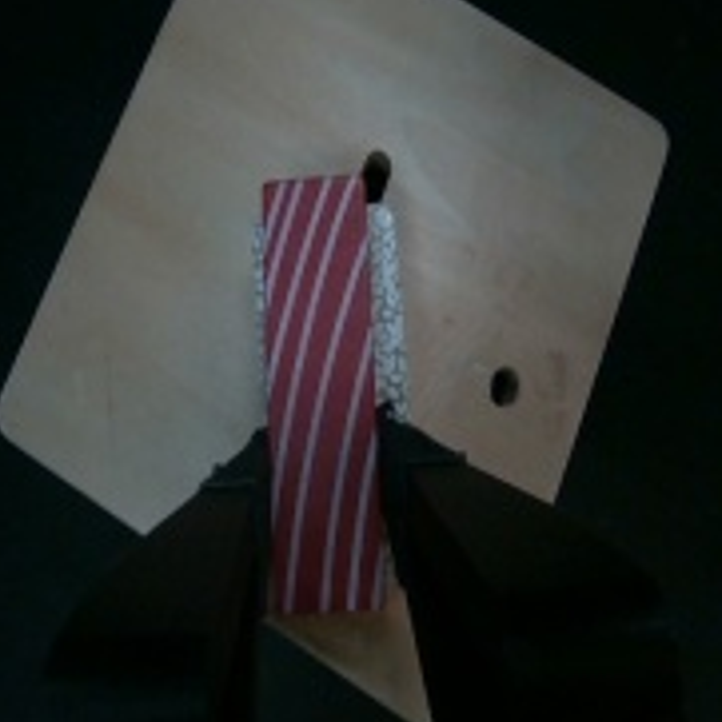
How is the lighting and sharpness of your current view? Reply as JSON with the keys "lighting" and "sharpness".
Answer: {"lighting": "dim", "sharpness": "slightly blurry"}
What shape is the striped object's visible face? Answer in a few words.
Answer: A long, narrow rectangle.
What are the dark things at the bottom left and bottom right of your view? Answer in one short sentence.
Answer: They are the fingers of your gripper.
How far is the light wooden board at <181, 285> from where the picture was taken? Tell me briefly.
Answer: 0.177 m or so.
